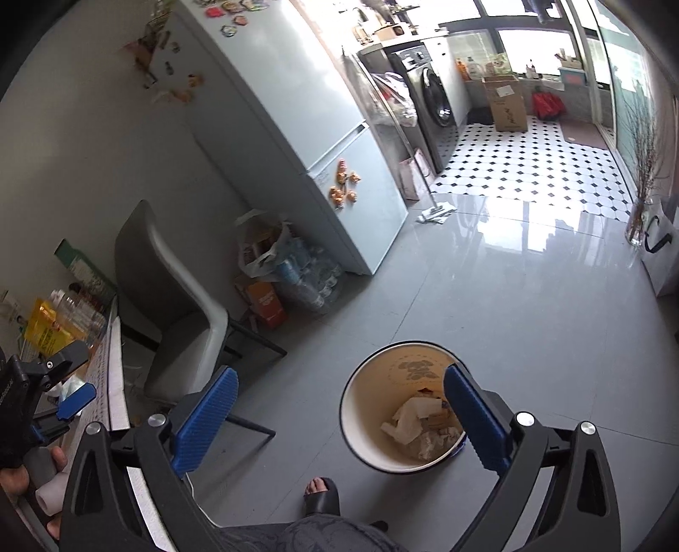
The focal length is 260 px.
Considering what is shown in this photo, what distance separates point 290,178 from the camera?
0.886 metres

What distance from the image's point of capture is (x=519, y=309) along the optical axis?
2.545ft

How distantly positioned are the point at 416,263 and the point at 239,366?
39.87 inches

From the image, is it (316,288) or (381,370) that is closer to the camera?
(381,370)

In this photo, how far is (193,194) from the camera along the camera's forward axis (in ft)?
3.331

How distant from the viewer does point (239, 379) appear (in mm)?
1198

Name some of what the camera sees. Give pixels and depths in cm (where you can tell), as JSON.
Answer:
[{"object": "full plastic bag", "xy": [263, 251]}, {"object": "fridge", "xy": [297, 128], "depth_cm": 74.4}, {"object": "bin", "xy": [361, 395], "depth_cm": 48.9}, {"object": "grey chair", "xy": [170, 289]}, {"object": "mop", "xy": [433, 212], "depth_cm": 127.6}]

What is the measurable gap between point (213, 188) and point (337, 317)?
0.855 meters

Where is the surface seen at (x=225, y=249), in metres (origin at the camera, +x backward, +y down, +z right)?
(-1.200, -0.208, -0.568)

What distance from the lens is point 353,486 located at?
676 millimetres

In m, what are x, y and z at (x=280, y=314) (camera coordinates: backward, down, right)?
(-1.277, 0.115, -0.296)

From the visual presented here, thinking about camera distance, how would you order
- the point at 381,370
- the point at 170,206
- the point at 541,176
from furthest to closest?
the point at 541,176
the point at 170,206
the point at 381,370

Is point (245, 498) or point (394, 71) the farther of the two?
point (394, 71)

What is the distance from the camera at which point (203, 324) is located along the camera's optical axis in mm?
826

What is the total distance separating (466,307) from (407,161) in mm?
858

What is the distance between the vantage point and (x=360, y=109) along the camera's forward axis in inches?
40.02

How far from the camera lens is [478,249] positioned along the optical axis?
3.338 feet

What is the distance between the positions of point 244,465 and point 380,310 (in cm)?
89.9
